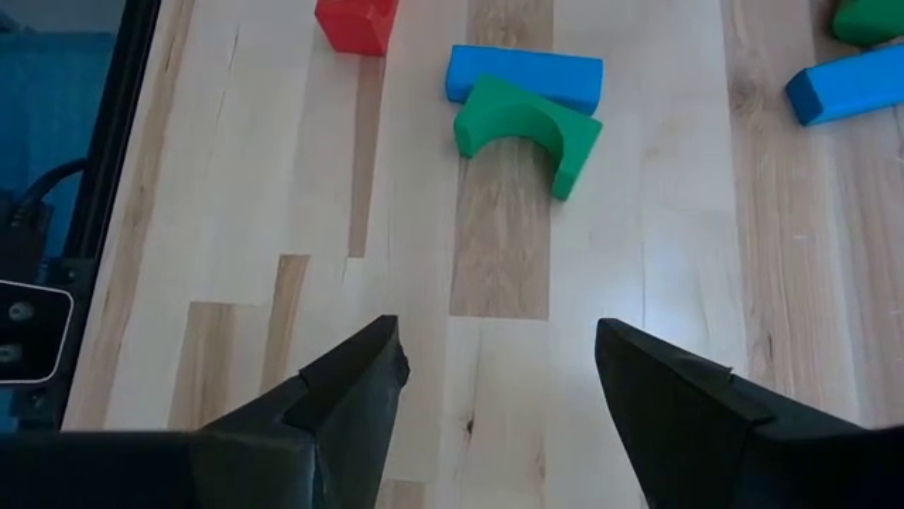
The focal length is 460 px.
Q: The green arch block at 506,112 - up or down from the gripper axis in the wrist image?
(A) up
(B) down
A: (A) up
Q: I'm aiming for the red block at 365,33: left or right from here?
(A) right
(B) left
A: (B) left
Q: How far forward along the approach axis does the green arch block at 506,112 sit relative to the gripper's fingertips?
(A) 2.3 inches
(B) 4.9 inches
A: (B) 4.9 inches
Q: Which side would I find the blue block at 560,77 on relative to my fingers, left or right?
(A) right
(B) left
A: (A) right
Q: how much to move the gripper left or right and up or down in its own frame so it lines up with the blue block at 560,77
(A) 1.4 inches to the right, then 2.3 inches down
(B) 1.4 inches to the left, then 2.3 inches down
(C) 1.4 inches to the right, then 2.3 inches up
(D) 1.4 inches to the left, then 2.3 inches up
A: (C) 1.4 inches to the right, then 2.3 inches up
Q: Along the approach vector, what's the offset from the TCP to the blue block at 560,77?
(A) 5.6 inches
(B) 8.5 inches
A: (A) 5.6 inches
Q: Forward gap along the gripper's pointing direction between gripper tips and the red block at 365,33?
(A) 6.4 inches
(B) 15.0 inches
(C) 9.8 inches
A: (A) 6.4 inches
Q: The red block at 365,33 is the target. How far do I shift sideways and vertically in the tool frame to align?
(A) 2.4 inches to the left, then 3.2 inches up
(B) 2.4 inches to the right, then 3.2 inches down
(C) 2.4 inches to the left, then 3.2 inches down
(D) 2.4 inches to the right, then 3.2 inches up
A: (A) 2.4 inches to the left, then 3.2 inches up
